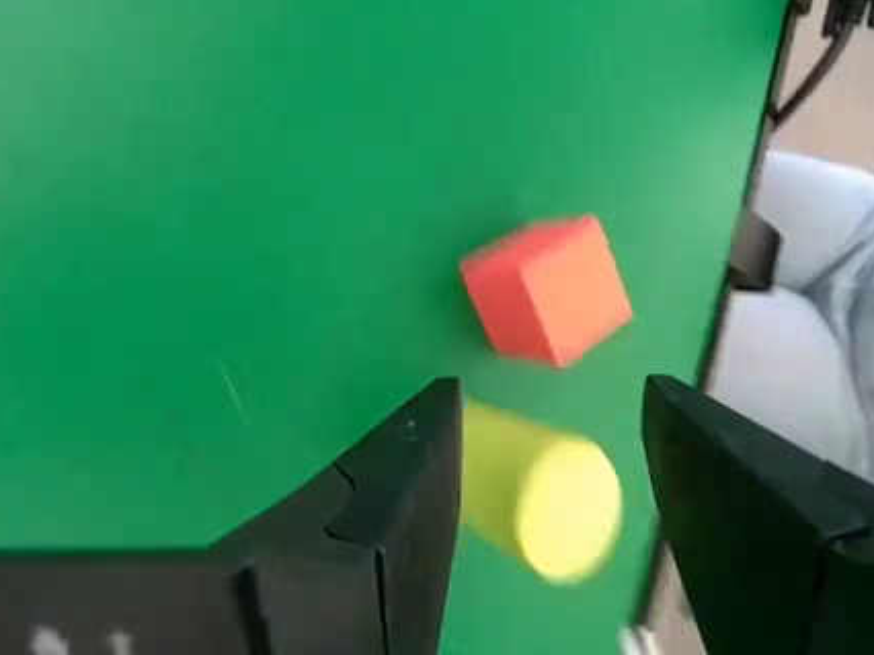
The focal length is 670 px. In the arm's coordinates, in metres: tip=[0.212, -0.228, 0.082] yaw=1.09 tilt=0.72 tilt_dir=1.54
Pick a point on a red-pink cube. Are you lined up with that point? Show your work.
Red-pink cube: at (546, 290)
Going straight down, the gripper lands at: (337, 351)
Gap right in the picture ≈ 0.043 m
Gap up in the picture ≈ 0.015 m
Picture right, in the arm's axes = (cos(yaw), sin(yaw)) = (cos(1.09), sin(1.09)) = (0.462, 0.887)
Picture up, in the arm's axes = (-sin(yaw), cos(yaw)) = (-0.887, 0.462)
Move = gap right × picture right + gap up × picture up = 0.043 × (0.462, 0.887) + 0.015 × (-0.887, 0.462) = (0.007, 0.045) m
Goal = tip + move = (0.212, -0.228) + (0.007, 0.045) = (0.219, -0.183) m
Distance to move = √(0.007² + 0.045²) = 0.046 m
Lined up (within 0.02 m)? 0.046 ≥ 0.02, so no
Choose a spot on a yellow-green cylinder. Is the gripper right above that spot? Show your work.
Yellow-green cylinder: at (536, 497)
Going straight down, the gripper lands at: (337, 351)
Gap right in the picture ≈ 0.015 m
Gap up in the picture ≈ -0.024 m
Picture right, in the arm's axes = (cos(yaw), sin(yaw)) = (cos(1.09), sin(1.09)) = (0.462, 0.887)
Picture up, in the arm's axes = (-sin(yaw), cos(yaw)) = (-0.887, 0.462)
Move = gap right × picture right + gap up × picture up = 0.015 × (0.462, 0.887) + (-0.024) × (-0.887, 0.462) = (0.028, 0.002) m
Goal = tip + move = (0.212, -0.228) + (0.028, 0.002) = (0.240, -0.226) m
Distance to move = √(0.028² + 0.002²) = 0.028 m
Lined up (within 0.02 m)? 0.028 ≥ 0.02, so no
